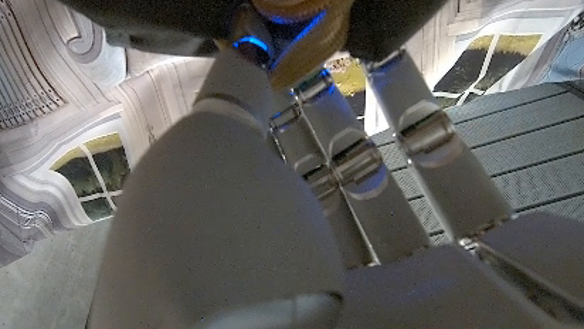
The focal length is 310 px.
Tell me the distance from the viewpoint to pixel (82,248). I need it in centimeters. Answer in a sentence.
From where the picture was taken, pixel (82,248) is about 147.2 cm away.
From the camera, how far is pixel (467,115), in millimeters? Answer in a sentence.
Looking through the camera, pixel (467,115) is about 1912 mm away.
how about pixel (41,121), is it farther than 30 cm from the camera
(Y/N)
Y.
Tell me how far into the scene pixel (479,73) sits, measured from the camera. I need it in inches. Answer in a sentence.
Pixel (479,73) appears at a camera distance of 28.9 in.
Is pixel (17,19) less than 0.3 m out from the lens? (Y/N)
N.
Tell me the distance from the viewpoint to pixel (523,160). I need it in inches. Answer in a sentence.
Measured from the camera, pixel (523,160) is 62.9 in away.
